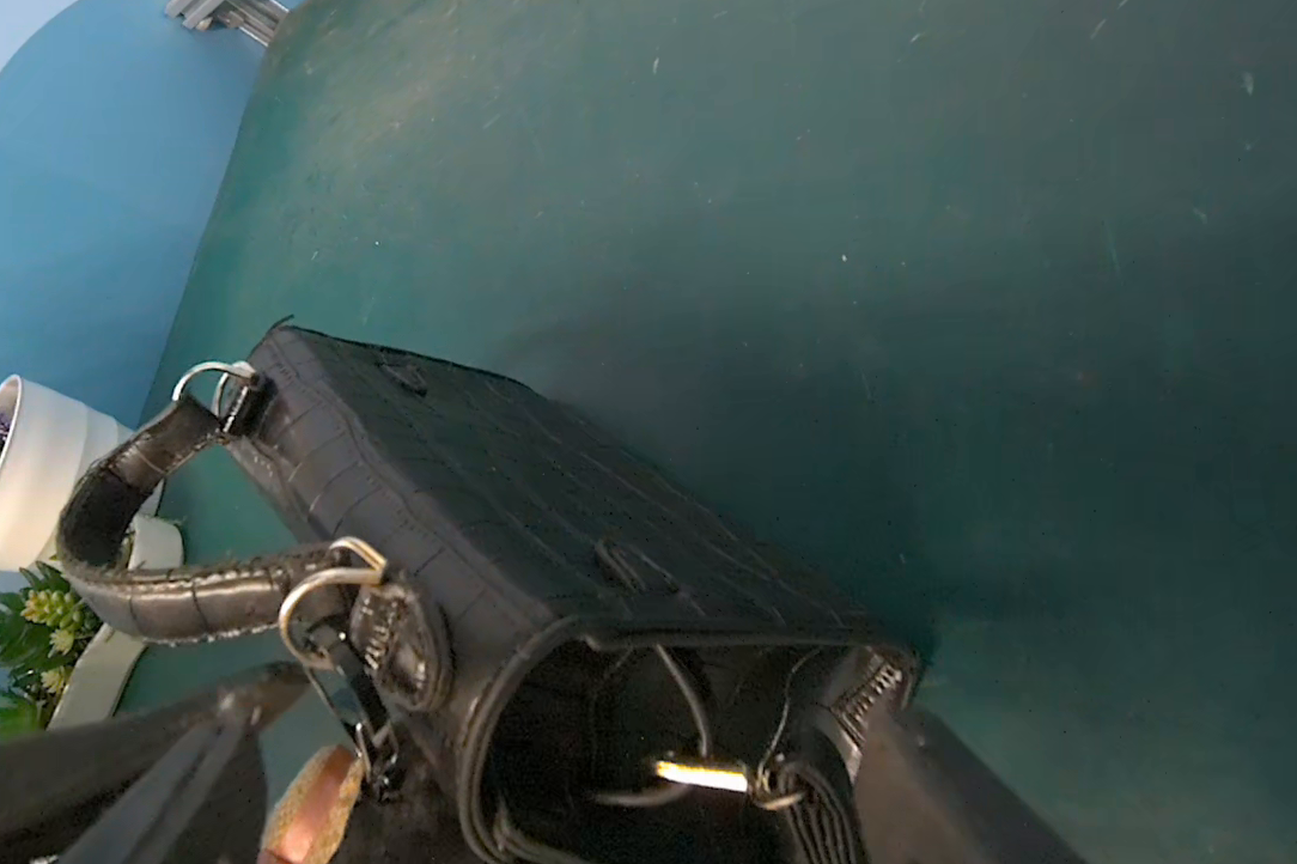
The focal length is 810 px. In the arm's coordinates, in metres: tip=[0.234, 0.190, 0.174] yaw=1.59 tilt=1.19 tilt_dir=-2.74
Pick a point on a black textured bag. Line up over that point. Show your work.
Black textured bag: pixel (458, 600)
Spot straight below the gripper: (1004, 852)
Offset right in the picture ≈ -0.053 m
Offset up in the picture ≈ 0.039 m
Picture right, in the arm's axes = (cos(yaw), sin(yaw)) = (cos(1.59), sin(1.59)) = (-0.019, 1.000)
Picture up, in the arm's axes = (-sin(yaw), cos(yaw)) = (-1.000, -0.019)
Move = offset right × picture right + offset up × picture up = -0.053 × (-0.019, 1.000) + 0.039 × (-1.000, -0.019) = (-0.038, -0.054) m
Goal = tip + move = (0.234, 0.190) + (-0.038, -0.054) = (0.196, 0.136) m
Length of the move = √((-0.038)² + (-0.054)²) = 0.066 m
Lined up before the move (within 0.02 m)? 0.066 ≥ 0.02, so no
